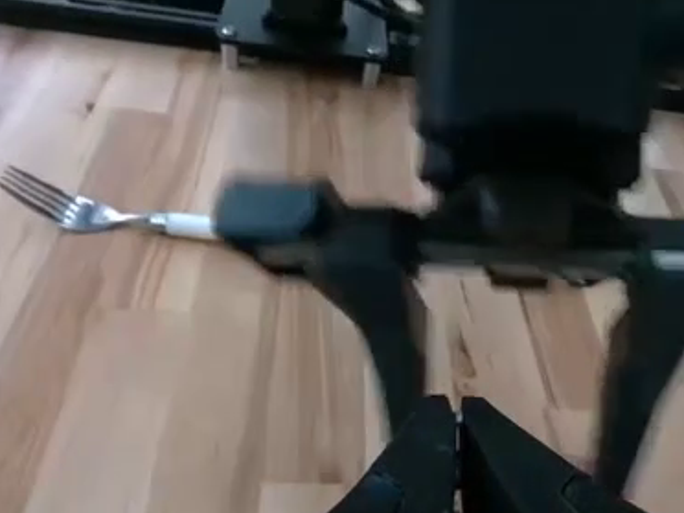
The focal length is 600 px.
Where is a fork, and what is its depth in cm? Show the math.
Pixel: (83, 216)
Edge pixels: (3, 189), (204, 240)
Apparent size = √((204 - 3)² + (240 - 189)²) = 207 px
Actual size ≈ 11.7 cm
Distance from the camera = focal length × actual size / apparent size = 600 × 11.7 / 207 = 33.9 cm
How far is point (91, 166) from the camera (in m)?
0.352
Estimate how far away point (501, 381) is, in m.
0.303
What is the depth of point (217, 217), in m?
0.174
